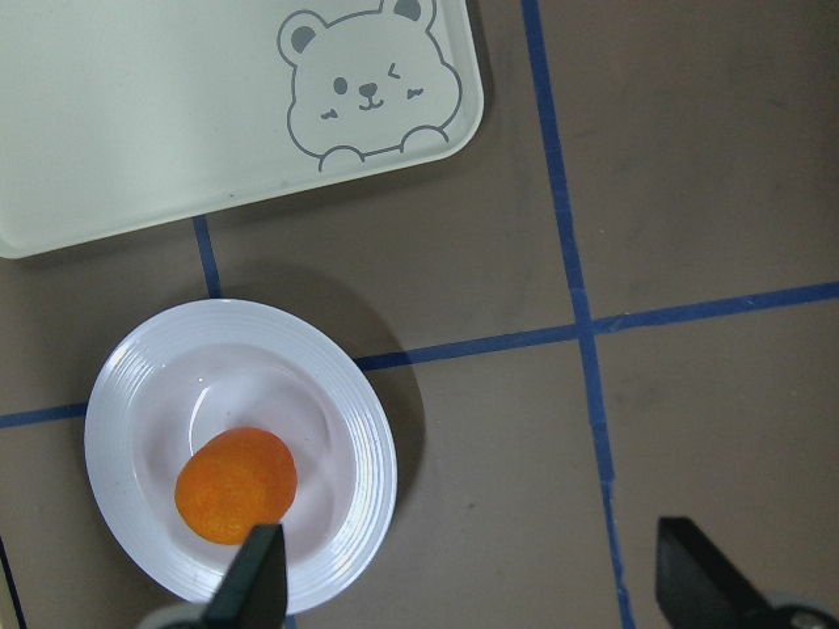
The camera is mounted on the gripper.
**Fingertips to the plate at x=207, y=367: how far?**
Estimated at 30 cm.

